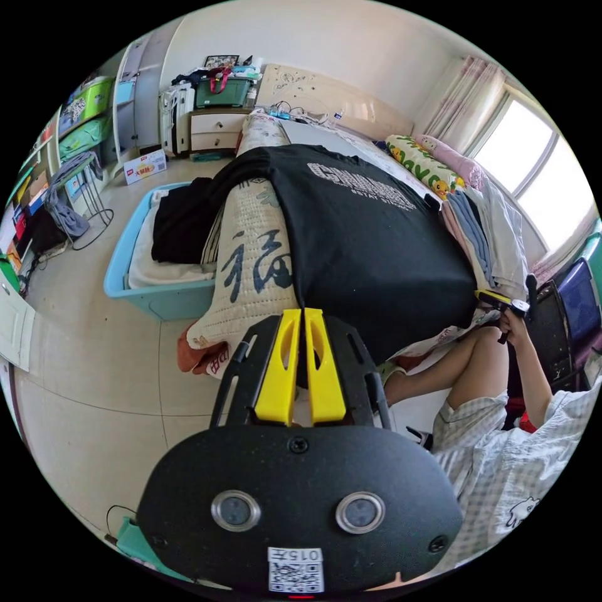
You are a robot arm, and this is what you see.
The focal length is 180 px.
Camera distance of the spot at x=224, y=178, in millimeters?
Around 336 mm.
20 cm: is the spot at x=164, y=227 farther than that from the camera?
Yes.
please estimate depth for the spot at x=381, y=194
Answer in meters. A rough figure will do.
Around 0.37 m.
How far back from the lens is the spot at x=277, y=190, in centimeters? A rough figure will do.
Around 25 cm.
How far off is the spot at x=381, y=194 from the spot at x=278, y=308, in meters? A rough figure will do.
Around 0.42 m.
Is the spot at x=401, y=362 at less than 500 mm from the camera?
No.
